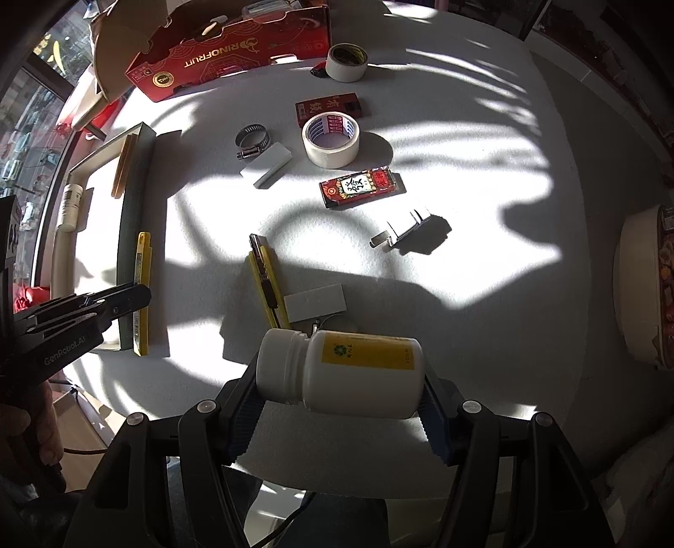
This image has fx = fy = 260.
[request] Looking at this photo, what's the depth of point (459, 333)? Reply in plain English.
[reply] The depth of point (459, 333) is 21.7 cm.
[request] I need the actual distance from point (434, 81) to point (410, 470), not the on-screen one. Reply in plain English.
[reply] The vector from point (434, 81) to point (410, 470) has a length of 45.0 cm.
[request] Can you measure point (489, 419) to point (196, 187)? Reply in plain English.
[reply] The distance separating point (489, 419) and point (196, 187) is roughly 30.8 cm.
[request] How far is point (489, 419) from where the picture was taken? Reply in plain English.
[reply] Measured from the camera, point (489, 419) is 6.5 cm away.
[request] Report the depth value at point (410, 470). Reply in plain English.
[reply] In this image, the depth of point (410, 470) is roughly 20.9 cm.
[request] Depth of point (282, 173) from the viewer? Reply in plain English.
[reply] The camera sees point (282, 173) at a depth of 23.5 cm.
[request] Please determine how far apart point (323, 323) and point (282, 173) are. Reply in plain English.
[reply] distance from point (323, 323) to point (282, 173) is roughly 15.0 cm
